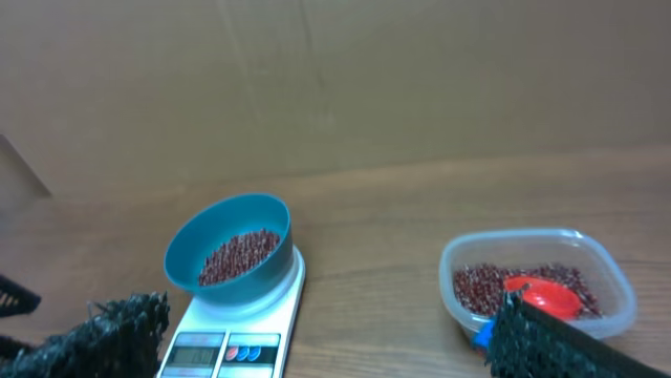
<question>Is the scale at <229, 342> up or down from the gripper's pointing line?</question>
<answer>Down</answer>
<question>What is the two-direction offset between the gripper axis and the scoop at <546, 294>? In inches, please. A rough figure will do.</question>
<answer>8 inches right and 6 inches down</answer>
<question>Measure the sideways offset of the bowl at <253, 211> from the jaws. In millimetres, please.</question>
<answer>120 millimetres left</answer>
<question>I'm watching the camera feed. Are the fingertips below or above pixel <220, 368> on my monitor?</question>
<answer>Above</answer>
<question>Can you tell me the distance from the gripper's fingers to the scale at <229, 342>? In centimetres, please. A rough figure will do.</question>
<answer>Approx. 36 centimetres</answer>
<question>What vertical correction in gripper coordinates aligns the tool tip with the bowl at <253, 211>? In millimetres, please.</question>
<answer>170 millimetres down</answer>
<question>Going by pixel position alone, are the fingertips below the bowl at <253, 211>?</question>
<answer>Yes</answer>
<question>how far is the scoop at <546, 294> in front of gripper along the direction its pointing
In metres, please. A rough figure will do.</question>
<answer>Approx. 0.19 metres</answer>
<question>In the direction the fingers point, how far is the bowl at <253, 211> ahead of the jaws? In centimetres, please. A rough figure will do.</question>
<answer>Approx. 37 centimetres</answer>
